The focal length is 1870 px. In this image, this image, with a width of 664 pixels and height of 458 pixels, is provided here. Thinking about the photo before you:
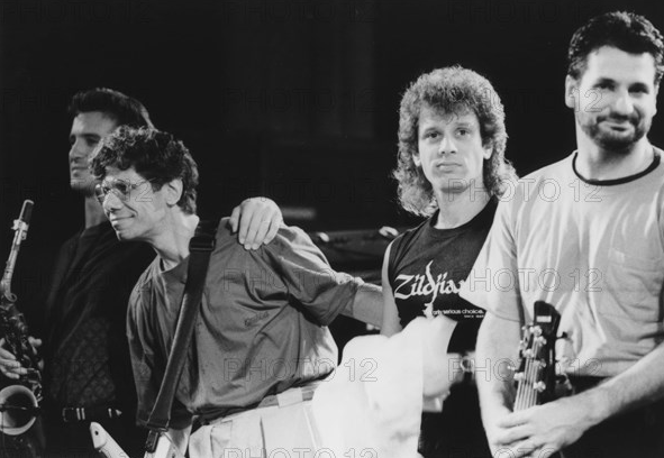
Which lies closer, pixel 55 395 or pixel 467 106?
pixel 467 106

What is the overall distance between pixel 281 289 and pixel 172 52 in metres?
1.50

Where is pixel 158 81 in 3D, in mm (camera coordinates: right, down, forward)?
(-765, -653, 8266)

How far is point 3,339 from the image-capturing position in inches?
327

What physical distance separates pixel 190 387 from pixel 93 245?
116 centimetres

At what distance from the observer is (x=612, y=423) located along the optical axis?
20.5ft

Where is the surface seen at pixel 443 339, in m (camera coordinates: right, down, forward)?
(0.41, 0.40, 6.84)

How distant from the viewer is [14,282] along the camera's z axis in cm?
843

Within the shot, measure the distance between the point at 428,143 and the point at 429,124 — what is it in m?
0.07

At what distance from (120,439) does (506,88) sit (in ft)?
7.38

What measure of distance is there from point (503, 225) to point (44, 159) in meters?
2.63

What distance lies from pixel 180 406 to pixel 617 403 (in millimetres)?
2021

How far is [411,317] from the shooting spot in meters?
6.93

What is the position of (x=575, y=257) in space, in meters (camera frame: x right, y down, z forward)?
(0.84, 0.10, 6.44)

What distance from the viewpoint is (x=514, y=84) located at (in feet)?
23.2

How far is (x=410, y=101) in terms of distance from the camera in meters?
7.28

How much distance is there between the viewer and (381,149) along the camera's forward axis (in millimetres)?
7480

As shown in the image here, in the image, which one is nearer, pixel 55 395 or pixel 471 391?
pixel 471 391

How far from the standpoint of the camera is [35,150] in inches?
336

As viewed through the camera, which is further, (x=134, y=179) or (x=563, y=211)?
(x=134, y=179)

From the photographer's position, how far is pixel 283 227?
24.5 ft
